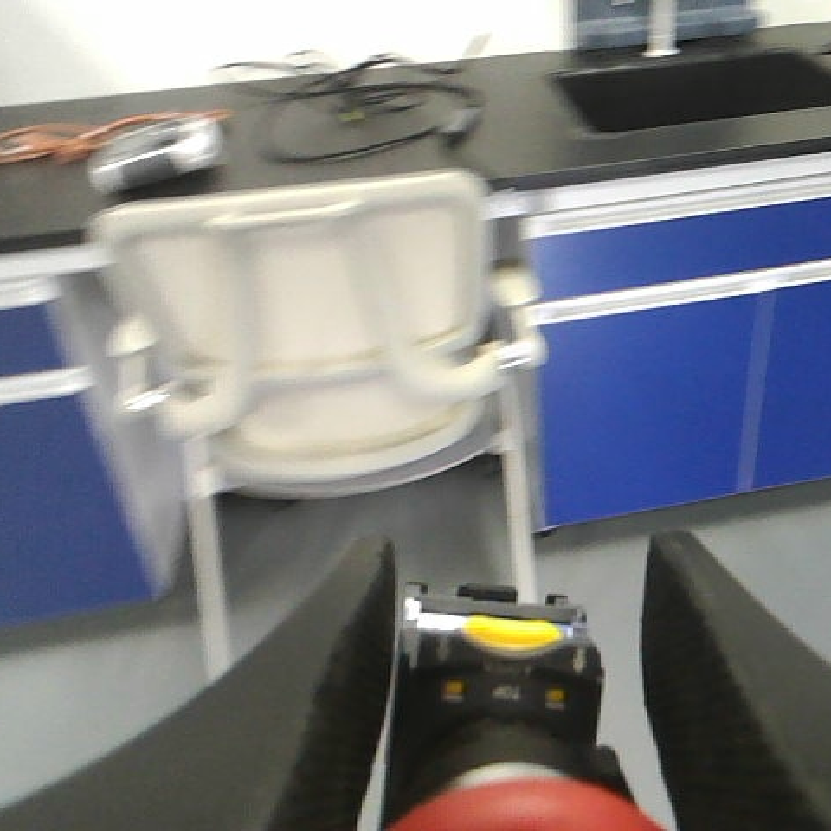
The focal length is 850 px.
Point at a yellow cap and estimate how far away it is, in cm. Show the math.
Pixel: (501, 632)
Edge pixels: (463, 629), (561, 638)
Size in pixels = √((561 - 463)² + (638 - 629)²) = 98 px
Real size ≈ 1.4 cm
Depth = focal length × real size / size in pixels = 850 × 1.4 / 98 = 12.1 cm
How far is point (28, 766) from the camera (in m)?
1.320
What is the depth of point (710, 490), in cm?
161.8
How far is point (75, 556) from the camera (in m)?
1.425
